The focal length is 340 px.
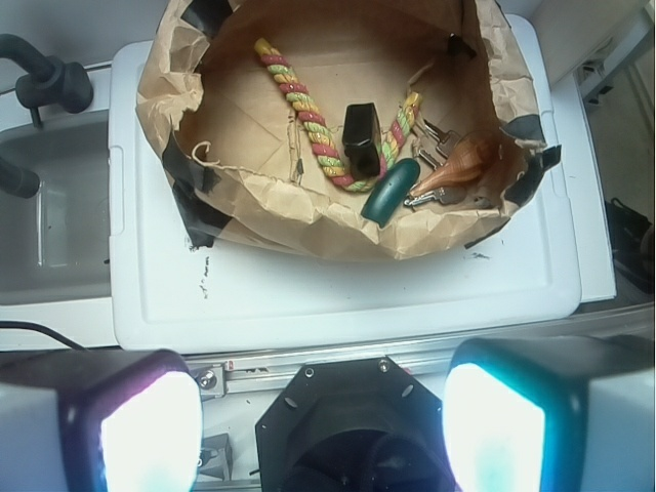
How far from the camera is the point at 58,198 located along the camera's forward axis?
31.7 cm

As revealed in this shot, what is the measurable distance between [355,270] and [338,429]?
0.414 ft

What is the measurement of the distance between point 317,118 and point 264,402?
244 mm

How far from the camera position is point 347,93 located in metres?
0.30

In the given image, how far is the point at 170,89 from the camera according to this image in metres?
0.19

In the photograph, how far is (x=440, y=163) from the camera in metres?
0.29

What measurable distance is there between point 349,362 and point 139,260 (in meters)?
0.20

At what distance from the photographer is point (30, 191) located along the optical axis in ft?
1.04

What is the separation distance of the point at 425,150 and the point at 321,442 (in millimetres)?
244

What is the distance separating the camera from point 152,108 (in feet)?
0.63

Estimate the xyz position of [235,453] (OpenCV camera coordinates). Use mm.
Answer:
(-66, 175, 284)

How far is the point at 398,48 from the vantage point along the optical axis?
0.30 meters

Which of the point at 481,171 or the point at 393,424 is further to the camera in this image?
the point at 481,171

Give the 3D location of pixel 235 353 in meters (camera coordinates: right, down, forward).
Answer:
(-0.064, 0.086, 0.284)

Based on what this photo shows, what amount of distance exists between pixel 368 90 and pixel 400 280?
171mm

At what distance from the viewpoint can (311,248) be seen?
192 millimetres

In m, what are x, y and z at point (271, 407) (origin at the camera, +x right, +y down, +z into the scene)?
(-0.032, 0.125, 0.268)

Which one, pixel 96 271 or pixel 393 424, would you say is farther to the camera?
pixel 96 271

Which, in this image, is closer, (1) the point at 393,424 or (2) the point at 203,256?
(1) the point at 393,424

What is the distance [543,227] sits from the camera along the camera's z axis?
0.29 metres

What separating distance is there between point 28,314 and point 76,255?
0.07 metres
